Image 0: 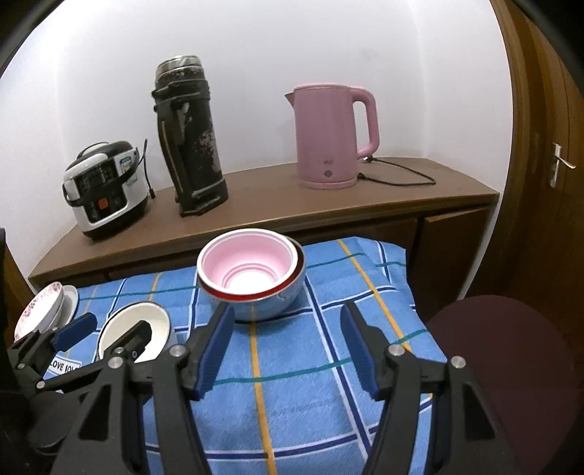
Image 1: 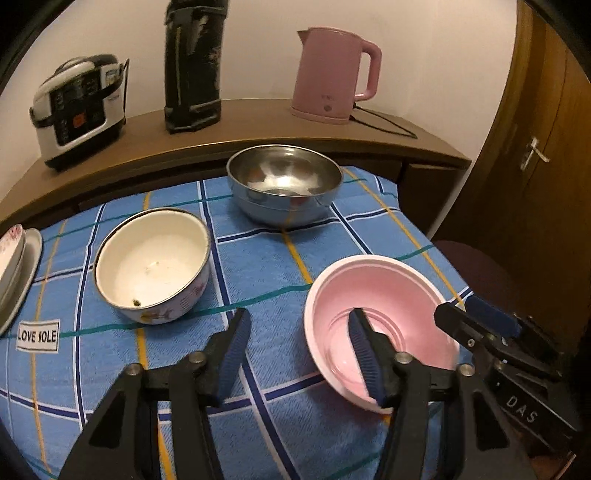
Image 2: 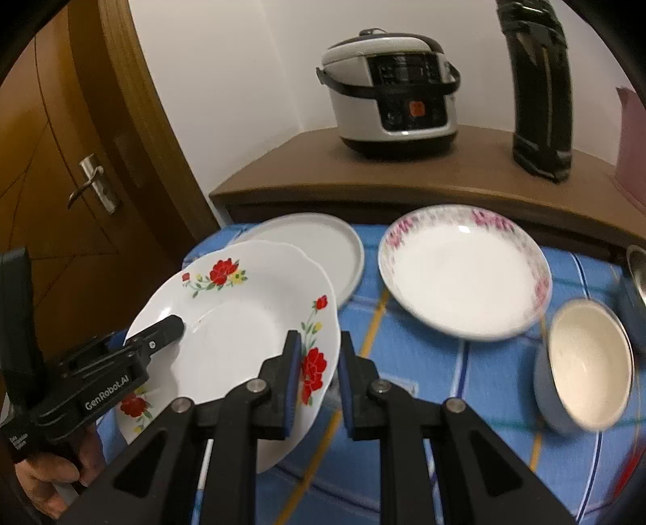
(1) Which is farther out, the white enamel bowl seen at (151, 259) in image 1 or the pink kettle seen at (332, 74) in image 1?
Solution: The pink kettle.
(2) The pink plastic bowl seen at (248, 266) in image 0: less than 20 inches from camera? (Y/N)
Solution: Y.
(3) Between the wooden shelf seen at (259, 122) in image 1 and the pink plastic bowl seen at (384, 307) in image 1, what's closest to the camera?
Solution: The pink plastic bowl.
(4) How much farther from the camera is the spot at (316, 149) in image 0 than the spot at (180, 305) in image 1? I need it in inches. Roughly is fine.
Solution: 11 inches.
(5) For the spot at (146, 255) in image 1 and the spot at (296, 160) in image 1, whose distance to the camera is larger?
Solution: The spot at (296, 160) in image 1.
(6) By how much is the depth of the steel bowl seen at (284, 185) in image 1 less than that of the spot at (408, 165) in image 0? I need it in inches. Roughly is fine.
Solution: 13 inches.
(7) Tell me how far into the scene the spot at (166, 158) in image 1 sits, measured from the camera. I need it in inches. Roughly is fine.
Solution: Roughly 11 inches.
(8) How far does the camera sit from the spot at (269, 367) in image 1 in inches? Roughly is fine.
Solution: Roughly 6 inches.
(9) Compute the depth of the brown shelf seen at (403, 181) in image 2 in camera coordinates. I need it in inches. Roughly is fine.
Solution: Roughly 11 inches.
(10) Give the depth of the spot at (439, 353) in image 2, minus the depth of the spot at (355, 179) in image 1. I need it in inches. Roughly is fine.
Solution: -7 inches.
